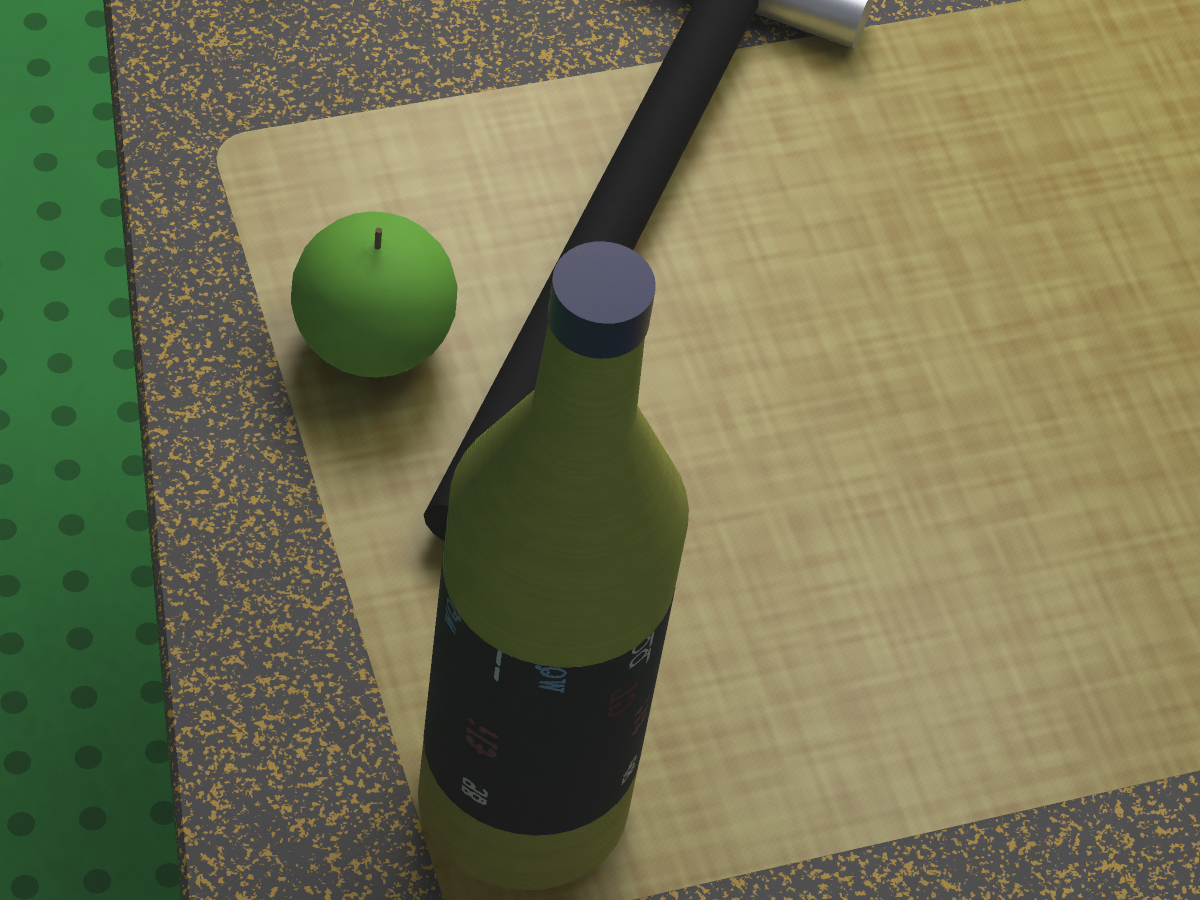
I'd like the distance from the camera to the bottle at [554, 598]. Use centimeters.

110.0cm

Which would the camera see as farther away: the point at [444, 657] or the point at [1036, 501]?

the point at [1036, 501]

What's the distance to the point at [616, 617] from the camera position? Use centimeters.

111.3cm

